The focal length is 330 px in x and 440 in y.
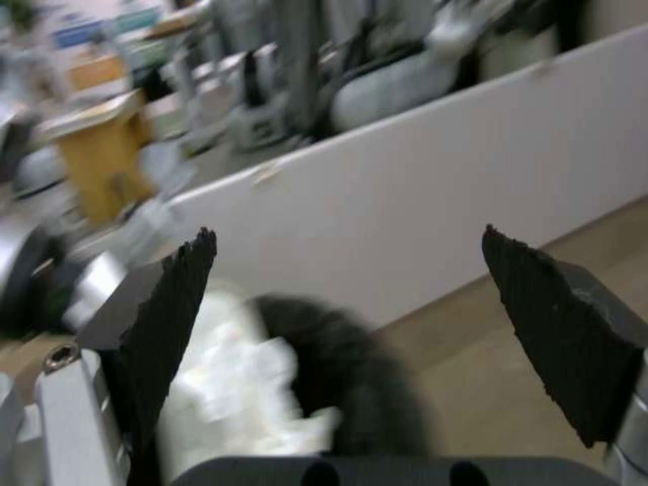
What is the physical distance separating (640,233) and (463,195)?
21.27 inches

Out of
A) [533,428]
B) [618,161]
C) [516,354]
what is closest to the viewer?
[533,428]

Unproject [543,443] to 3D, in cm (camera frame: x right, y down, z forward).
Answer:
(39.3, 27.0, 58.3)

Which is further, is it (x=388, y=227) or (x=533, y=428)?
(x=388, y=227)

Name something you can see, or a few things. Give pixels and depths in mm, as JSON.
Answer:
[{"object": "white board", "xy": [418, 196], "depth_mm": 762}]

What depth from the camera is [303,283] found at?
0.755 meters

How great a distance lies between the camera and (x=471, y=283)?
87.8 cm

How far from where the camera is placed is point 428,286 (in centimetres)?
84.7

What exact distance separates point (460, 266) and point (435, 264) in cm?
7.4

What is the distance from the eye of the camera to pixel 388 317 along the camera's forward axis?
846mm

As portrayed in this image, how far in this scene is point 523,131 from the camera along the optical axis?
0.779m

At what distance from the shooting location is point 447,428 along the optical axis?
0.640 meters

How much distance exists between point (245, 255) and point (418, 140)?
41.9 centimetres

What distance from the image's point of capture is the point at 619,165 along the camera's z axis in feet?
2.902

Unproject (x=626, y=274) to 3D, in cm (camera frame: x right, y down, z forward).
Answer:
(74.8, 5.8, 80.4)

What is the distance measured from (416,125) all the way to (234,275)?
461mm

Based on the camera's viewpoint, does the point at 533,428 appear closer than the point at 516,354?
Yes

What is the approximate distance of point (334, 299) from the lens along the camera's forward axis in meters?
0.792
